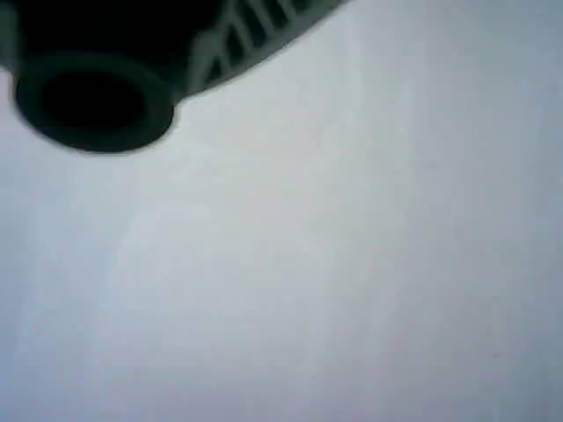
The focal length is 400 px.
1. How far do you reckon the spot at (520, 395) is from the spot at (87, 407), in inches?
My estimate is 11.3 in.
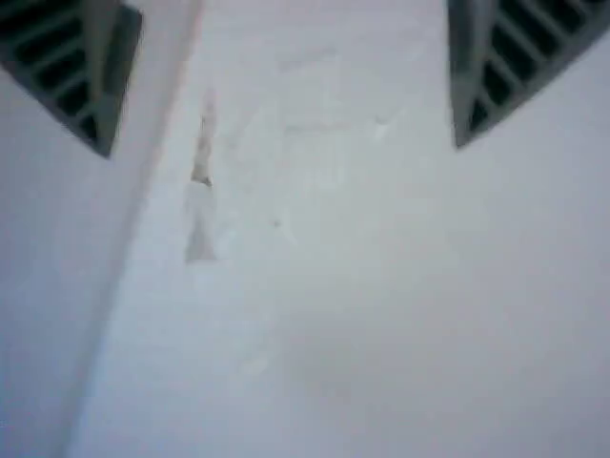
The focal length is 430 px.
2. How far do you reckon the spot at (524, 223) is from the spot at (537, 362), in inches?
My estimate is 2.3 in.
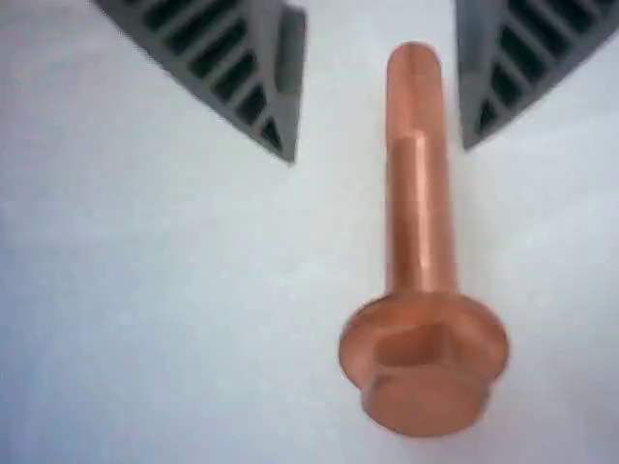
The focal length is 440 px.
3. How far do you reckon the spot at (615, 147) is from the spot at (615, 99), in inches?
My estimate is 0.7 in.
